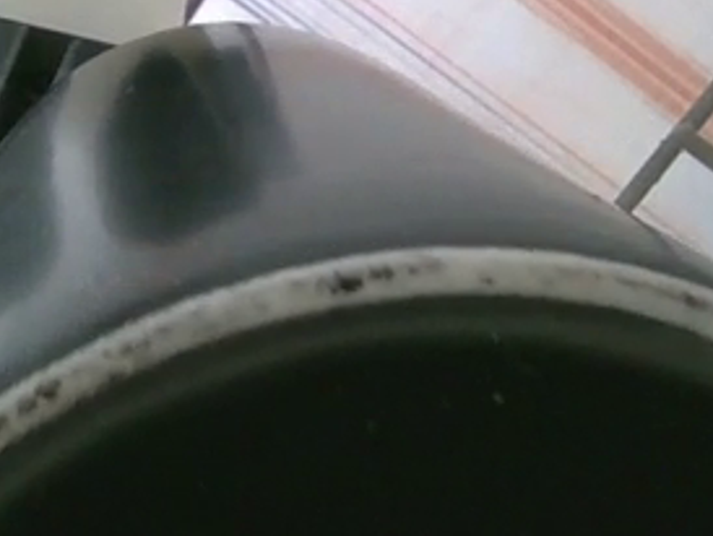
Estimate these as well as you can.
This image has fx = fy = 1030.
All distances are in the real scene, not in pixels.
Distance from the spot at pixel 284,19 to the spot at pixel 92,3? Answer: about 44.3 centimetres
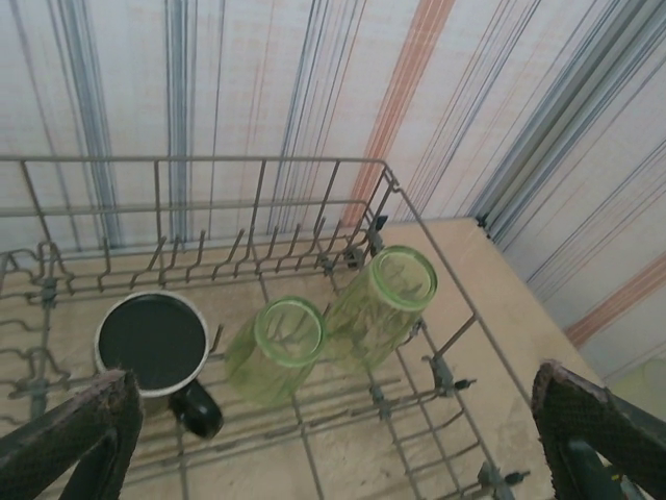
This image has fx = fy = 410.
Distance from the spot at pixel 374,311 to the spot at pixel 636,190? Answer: about 46.2 centimetres
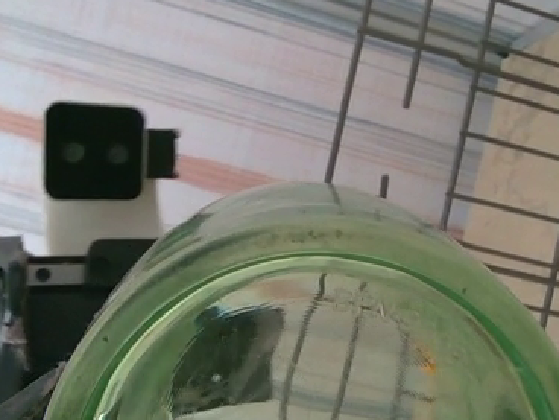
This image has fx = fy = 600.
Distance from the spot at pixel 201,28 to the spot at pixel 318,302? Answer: about 71.3 centimetres
